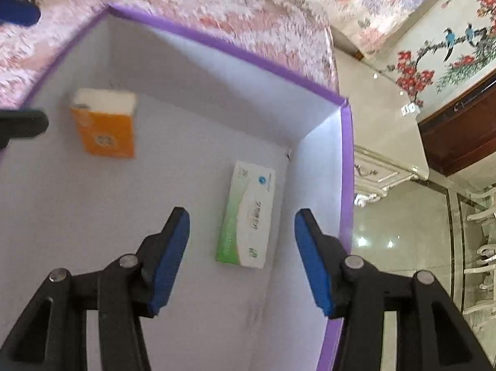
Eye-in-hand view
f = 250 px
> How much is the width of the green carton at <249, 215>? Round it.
5 cm
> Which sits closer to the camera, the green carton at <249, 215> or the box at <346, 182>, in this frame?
That would be the box.
